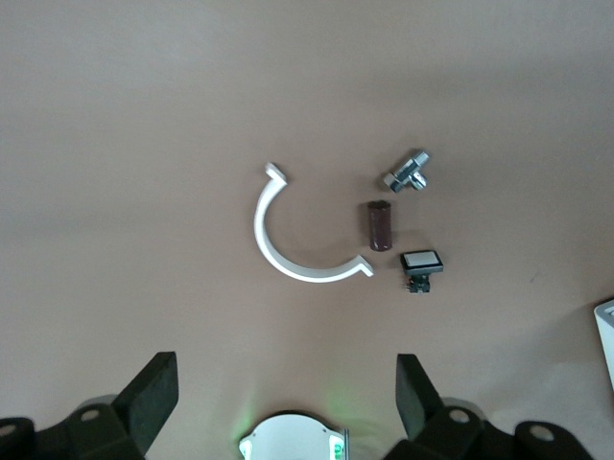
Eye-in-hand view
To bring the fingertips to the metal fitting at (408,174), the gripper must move thirteen centimetres to the right, eleven centimetres up and twenty-nine centimetres forward.
